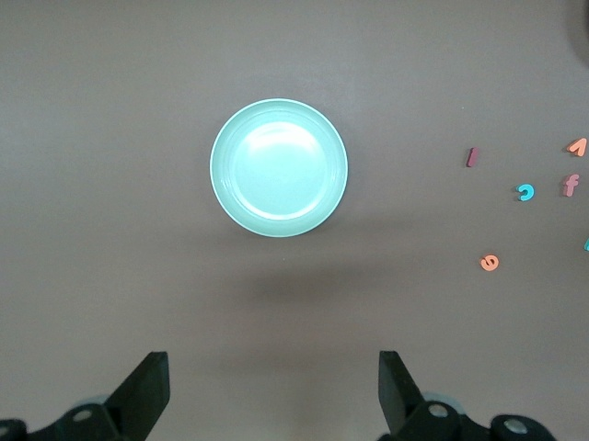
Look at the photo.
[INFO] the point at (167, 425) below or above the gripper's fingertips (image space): Below.
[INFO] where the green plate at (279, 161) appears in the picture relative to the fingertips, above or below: Above.
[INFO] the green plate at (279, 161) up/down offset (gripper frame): 12.3 centimetres up.
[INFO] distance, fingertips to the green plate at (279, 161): 39.6 centimetres.
